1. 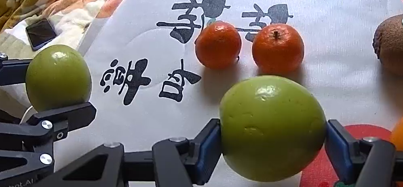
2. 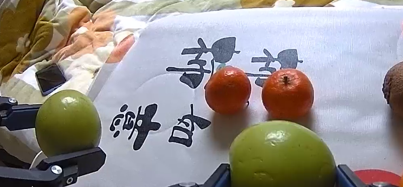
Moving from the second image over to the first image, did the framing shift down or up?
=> down
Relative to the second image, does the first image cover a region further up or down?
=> down
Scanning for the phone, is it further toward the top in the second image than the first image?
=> no
